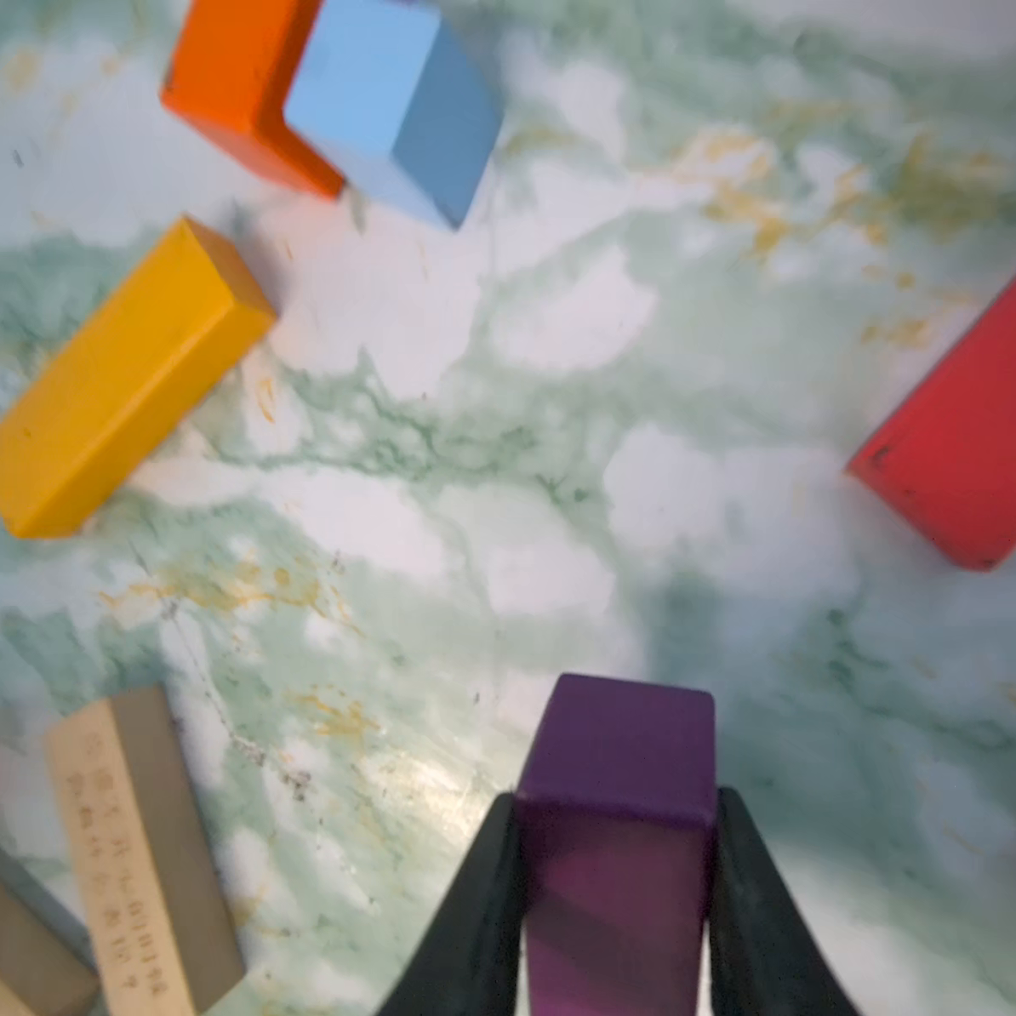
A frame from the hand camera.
What's the range from the camera to the tan block at <150, 887>?
135mm.
Camera distance of the purple brick at <615, 792>?
82mm.
From the tan block at <150, 887>, how far is the yellow bar at <184, 316>?
129mm.
At what distance from the camera does the yellow bar at <184, 316> appear?
143mm.
What does the yellow bar at <184, 316> measure lengthwise?
91mm.
